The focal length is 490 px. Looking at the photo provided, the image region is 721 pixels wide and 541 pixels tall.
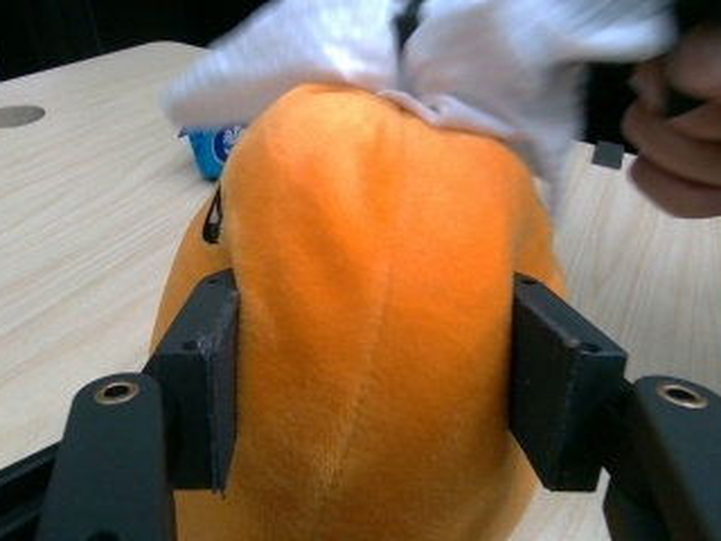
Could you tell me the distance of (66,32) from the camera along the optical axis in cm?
138.2

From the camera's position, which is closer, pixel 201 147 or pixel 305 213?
pixel 305 213

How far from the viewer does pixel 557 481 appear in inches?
2.98

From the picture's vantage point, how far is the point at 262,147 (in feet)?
0.278

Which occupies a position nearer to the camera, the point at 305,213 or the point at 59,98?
the point at 305,213

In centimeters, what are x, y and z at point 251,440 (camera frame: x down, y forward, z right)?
(2.8, 7.8, -1.8)

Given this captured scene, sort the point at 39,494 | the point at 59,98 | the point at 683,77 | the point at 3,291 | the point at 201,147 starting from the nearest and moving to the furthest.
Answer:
the point at 39,494 < the point at 683,77 < the point at 3,291 < the point at 201,147 < the point at 59,98

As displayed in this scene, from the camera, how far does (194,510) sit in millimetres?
84

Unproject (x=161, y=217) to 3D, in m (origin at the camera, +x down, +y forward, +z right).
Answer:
(-0.032, 0.288, -0.121)

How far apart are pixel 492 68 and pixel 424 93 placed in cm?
1.5

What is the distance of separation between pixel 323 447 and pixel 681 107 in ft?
0.422

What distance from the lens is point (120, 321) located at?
0.220 metres

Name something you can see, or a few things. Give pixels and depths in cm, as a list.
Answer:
- toy [375,316]: 7.8 cm

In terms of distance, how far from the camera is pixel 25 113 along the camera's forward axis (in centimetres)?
38.9

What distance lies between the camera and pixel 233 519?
3.15 inches

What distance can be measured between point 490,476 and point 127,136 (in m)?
0.376

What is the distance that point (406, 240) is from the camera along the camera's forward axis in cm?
8.1

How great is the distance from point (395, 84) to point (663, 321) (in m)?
0.216
